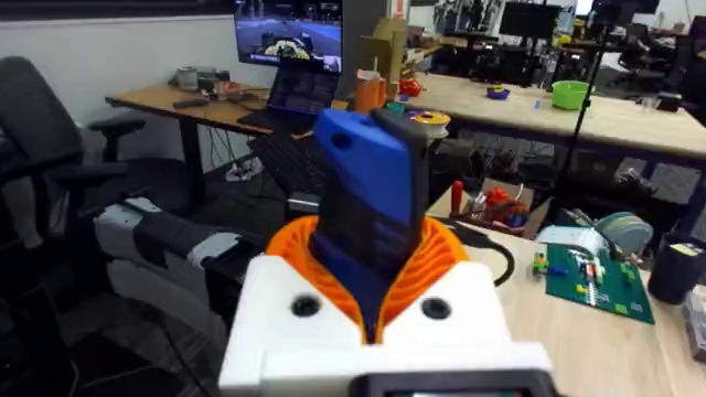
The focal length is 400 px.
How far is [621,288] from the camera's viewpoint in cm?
70.0

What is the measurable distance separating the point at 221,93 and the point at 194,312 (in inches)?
72.98

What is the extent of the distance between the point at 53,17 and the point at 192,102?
672 mm

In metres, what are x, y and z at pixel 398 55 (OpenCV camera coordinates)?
(0.231, -0.778, 2.288)

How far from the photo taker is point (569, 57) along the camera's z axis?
2.506 m

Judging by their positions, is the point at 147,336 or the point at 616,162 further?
the point at 616,162

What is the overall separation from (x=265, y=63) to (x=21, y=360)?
4.997 ft

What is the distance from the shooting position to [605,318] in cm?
63.6

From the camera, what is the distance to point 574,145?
1.842m

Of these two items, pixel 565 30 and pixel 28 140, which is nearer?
pixel 28 140

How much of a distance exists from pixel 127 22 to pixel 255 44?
689 millimetres

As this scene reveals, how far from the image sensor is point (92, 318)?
170.7 cm

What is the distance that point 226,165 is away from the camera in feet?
9.754

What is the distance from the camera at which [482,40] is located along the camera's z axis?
349.6 centimetres

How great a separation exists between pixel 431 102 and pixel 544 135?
0.616m

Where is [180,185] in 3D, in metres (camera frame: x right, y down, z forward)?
(-0.811, -0.032, 1.846)

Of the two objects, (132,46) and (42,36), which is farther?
(132,46)

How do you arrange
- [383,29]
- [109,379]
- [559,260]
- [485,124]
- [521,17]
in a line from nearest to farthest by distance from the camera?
[559,260] < [109,379] < [485,124] < [383,29] < [521,17]

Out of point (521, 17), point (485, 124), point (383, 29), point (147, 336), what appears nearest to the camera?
point (147, 336)

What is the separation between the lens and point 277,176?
1.043 metres

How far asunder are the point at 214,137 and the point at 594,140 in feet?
7.572

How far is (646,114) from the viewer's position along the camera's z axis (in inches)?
88.76

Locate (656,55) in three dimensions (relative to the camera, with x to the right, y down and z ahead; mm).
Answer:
(3998, -1837, 5389)
